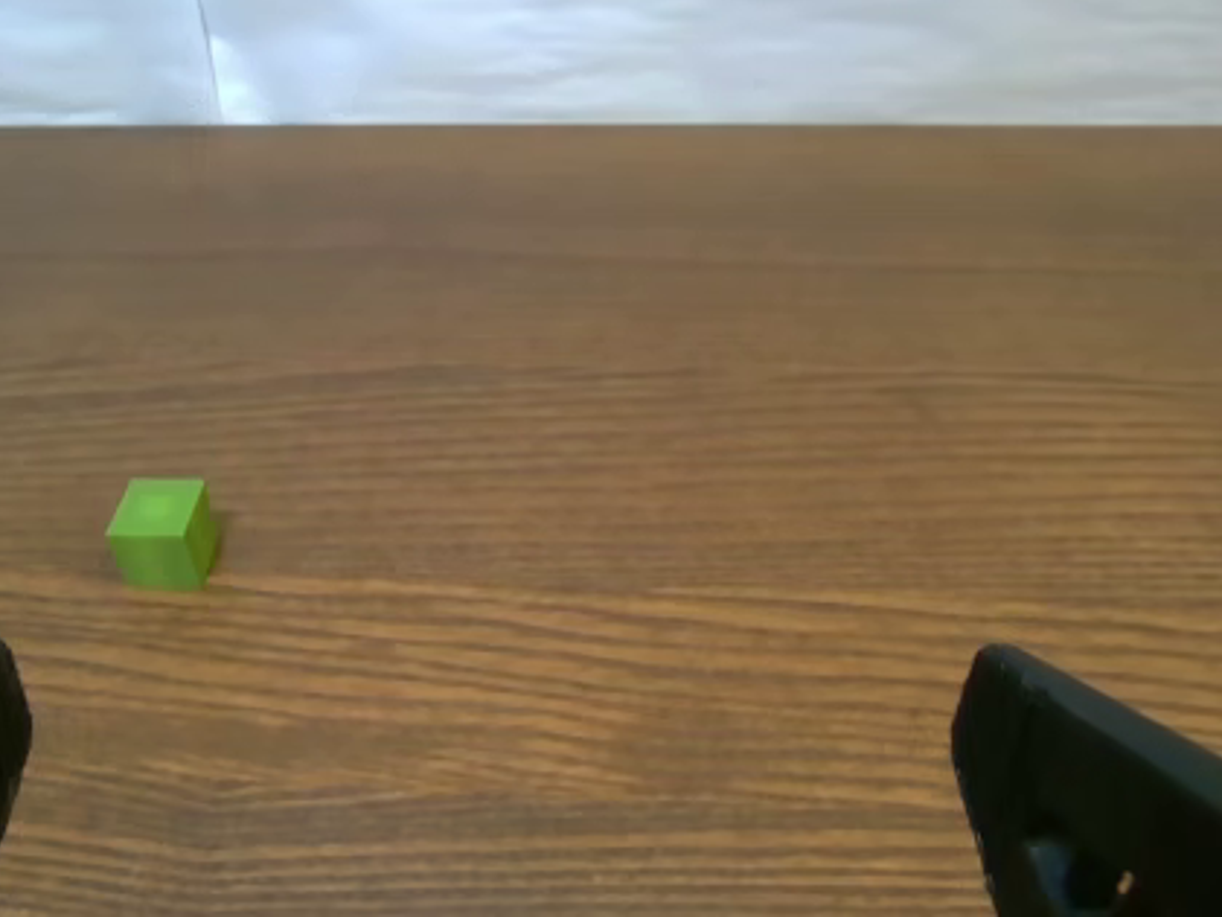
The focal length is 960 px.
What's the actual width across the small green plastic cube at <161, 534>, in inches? About 1.4 in.
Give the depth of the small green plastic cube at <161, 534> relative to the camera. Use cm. About 31.5 cm.
